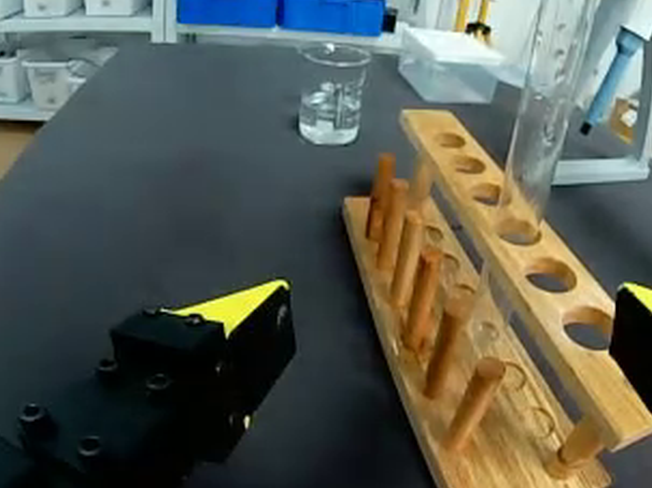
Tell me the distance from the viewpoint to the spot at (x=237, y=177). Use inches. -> 14 in
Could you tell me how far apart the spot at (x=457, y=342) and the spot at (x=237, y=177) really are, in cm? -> 25 cm
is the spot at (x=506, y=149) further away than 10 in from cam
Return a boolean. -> True
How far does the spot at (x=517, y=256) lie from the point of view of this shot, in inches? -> 7 in
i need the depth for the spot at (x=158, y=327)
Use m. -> 0.08 m
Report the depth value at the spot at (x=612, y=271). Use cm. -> 29 cm
